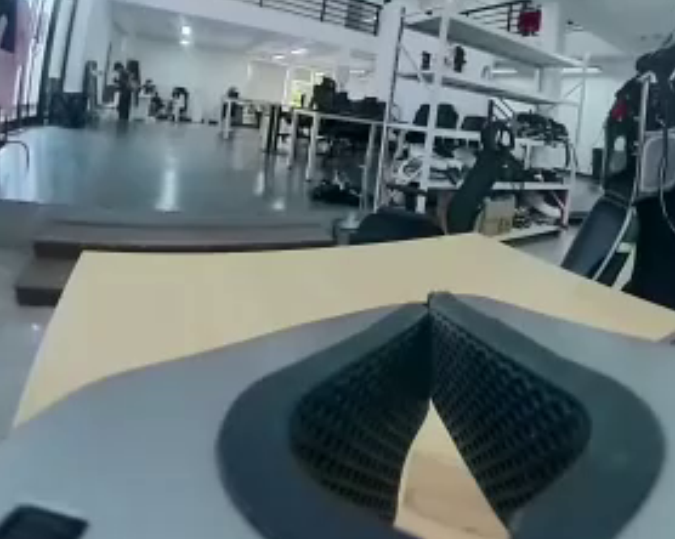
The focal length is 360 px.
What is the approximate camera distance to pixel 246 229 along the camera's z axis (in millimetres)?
2379

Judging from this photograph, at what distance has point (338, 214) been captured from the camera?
8.787 ft

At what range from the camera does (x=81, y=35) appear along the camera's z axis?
11.525ft

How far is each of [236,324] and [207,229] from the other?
187.3cm

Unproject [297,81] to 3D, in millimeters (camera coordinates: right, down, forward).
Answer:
(-670, -2622, 4828)

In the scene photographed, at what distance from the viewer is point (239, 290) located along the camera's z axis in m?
0.66

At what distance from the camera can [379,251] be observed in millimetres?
887

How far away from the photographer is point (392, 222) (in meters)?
1.76

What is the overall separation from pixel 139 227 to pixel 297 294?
1.84 metres

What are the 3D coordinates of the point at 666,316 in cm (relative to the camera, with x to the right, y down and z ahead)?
(63.2, 15.2, 58.9)

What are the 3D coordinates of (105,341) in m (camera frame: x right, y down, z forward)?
(-0.294, 0.107, 0.477)

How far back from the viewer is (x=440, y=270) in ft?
2.65

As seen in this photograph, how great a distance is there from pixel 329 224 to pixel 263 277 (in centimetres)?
193.2

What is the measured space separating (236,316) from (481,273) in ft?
1.72

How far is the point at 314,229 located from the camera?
255.9cm

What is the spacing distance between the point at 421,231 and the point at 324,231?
100.6 centimetres

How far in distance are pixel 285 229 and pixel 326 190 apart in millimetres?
646

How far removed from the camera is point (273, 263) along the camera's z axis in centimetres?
76.6
